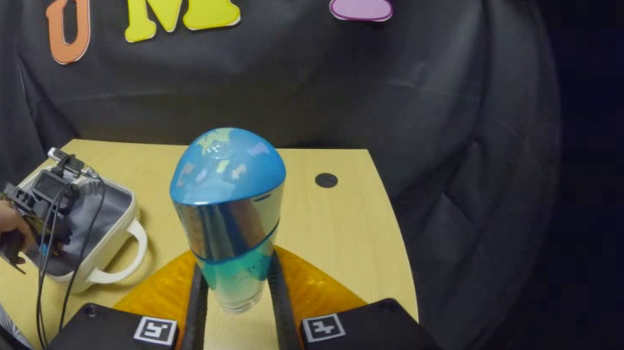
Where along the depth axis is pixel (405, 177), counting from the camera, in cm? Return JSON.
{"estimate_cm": 88.1}
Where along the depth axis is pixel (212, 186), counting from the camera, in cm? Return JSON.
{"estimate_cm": 7.4}
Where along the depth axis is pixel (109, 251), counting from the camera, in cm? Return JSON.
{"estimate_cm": 36.5}
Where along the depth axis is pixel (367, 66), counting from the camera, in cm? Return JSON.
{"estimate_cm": 65.4}
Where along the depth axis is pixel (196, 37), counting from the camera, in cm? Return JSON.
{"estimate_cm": 57.3}
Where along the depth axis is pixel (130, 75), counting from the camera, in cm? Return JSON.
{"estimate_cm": 61.6}
